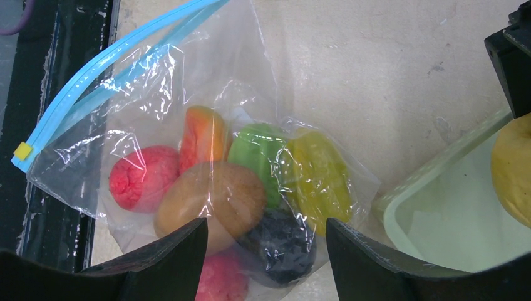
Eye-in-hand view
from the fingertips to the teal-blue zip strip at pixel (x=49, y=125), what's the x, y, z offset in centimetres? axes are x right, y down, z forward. -18.0, -5.9, 7.5
